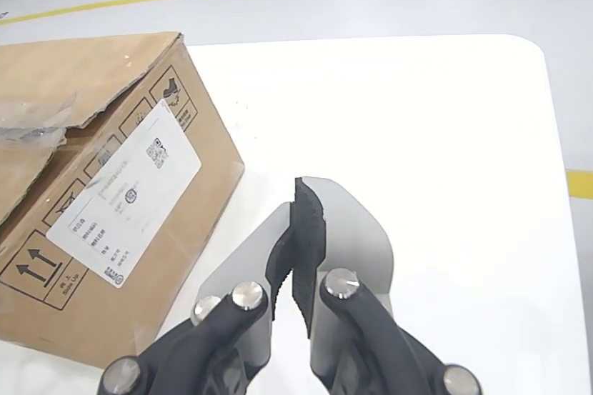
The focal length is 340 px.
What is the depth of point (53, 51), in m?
0.305
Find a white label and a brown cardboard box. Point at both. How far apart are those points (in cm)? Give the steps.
White label: pixel (106, 229), depth: about 23.8 cm
Brown cardboard box: pixel (17, 127), depth: about 23.7 cm
Gap in the image plane: about 9.6 cm
Depth gap = 23.8 - 23.7 = 0.1 cm
Distance = sqrt(gap in the image plane^2 + depth gap^2) = sqrt(9.6^2 + 0.1^2) = 9.6 cm
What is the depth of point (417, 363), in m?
0.069
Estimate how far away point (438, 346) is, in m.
0.250
